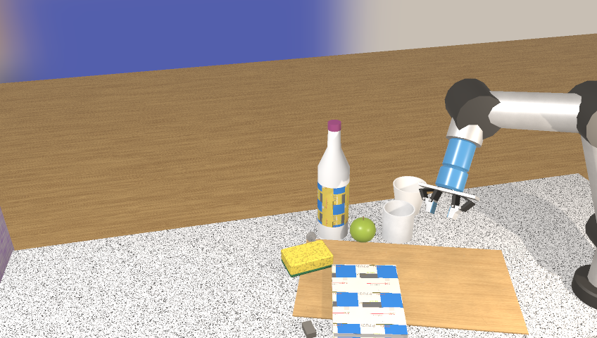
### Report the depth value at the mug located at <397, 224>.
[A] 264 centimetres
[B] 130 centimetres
B

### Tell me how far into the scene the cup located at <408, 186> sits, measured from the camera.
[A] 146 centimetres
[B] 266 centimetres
A

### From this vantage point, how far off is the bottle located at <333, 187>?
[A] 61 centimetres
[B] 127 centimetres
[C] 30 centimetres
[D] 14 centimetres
B

